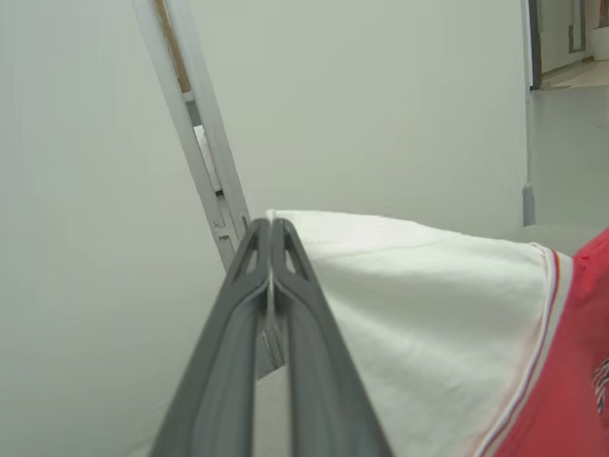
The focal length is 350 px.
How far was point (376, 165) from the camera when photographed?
0.858m

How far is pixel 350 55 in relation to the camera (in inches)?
29.59

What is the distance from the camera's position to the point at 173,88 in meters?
0.587

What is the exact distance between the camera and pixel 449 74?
92.1 centimetres

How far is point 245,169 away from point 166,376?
460 mm

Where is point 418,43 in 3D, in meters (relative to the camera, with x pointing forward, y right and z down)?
(0.843, 0.274, -0.447)

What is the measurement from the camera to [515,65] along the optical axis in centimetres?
105.6

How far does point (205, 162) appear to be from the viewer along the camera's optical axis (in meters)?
0.646

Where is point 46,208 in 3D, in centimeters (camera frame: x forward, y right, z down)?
(51.9, -42.9, -3.2)

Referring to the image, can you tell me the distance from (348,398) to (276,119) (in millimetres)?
684

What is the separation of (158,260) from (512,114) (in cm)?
109.9

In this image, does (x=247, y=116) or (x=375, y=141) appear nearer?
(x=247, y=116)

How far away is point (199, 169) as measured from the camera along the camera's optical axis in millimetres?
641

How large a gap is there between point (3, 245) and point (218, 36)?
0.517 m

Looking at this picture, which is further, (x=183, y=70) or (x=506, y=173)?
(x=506, y=173)

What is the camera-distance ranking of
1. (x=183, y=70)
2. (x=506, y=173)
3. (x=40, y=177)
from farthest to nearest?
(x=506, y=173) → (x=183, y=70) → (x=40, y=177)

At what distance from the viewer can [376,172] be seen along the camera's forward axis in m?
0.862

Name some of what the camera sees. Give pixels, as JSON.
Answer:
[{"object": "open floor", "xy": [597, 145]}]
